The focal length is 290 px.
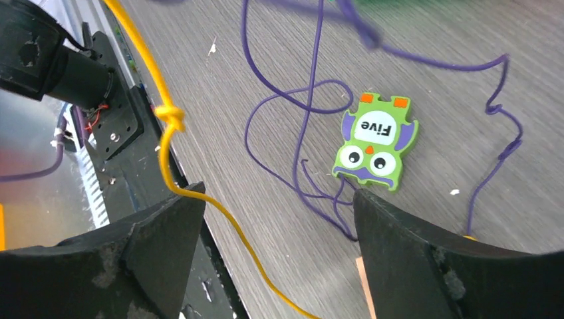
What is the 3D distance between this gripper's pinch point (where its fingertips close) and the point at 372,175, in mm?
88

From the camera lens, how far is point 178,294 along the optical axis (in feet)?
0.33

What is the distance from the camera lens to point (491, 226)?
18.6cm

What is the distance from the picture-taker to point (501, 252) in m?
0.07

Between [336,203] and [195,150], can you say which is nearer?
[336,203]

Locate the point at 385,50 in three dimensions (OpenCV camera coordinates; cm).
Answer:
(8.6, -9.3, 24.1)

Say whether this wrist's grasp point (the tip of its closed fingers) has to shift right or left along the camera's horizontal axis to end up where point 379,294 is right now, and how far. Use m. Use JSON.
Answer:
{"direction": "right", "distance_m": 0.035}

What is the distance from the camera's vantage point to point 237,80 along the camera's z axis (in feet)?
0.98

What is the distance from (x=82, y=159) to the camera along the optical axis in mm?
379

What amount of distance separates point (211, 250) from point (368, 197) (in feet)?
0.64

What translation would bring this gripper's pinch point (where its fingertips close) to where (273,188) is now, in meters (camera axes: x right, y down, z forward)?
(-0.006, 0.008, 0.108)

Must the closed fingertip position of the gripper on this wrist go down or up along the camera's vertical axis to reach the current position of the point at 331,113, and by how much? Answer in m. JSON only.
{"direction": "up", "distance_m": 0.058}

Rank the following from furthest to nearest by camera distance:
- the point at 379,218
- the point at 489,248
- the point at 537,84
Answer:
1. the point at 537,84
2. the point at 379,218
3. the point at 489,248

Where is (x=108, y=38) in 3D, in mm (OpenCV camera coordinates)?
(-254, -176, 412)

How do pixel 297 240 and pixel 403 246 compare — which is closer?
pixel 403 246

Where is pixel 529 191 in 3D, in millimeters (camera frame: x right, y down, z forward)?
(157, 20, 182)

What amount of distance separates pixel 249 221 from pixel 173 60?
22.3 centimetres

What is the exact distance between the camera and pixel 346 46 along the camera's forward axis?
0.26 meters

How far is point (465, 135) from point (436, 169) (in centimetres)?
3.1

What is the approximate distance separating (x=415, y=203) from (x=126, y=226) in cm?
18.7

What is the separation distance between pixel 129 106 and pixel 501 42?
1.232 feet

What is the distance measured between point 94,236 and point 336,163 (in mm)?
169

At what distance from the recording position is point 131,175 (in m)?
0.33

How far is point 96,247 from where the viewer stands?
6.2 centimetres

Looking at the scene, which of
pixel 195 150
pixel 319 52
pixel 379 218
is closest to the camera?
pixel 379 218

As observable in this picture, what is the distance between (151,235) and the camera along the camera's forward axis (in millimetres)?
87

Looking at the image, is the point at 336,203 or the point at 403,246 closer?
the point at 403,246
